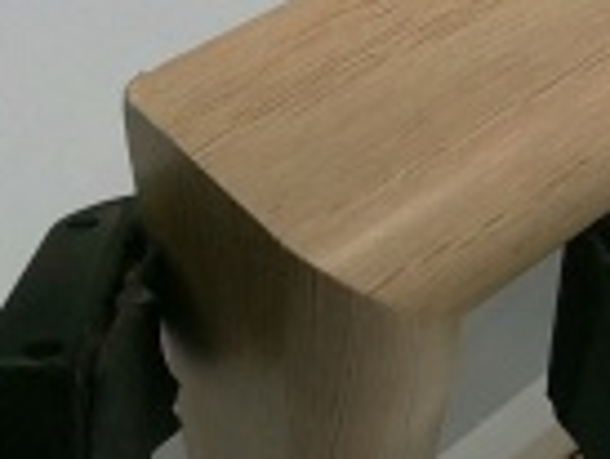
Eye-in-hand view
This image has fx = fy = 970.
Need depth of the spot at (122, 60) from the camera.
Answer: Approximately 24 cm.
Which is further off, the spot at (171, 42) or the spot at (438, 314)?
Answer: The spot at (171, 42) is further.
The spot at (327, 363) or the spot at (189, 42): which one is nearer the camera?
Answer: The spot at (327, 363) is the nearer one.
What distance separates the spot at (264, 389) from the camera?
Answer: Roughly 8 cm from the viewpoint.
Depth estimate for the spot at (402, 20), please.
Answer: Estimated at 8 cm.
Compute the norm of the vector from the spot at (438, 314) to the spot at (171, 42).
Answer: Approximately 18 cm.
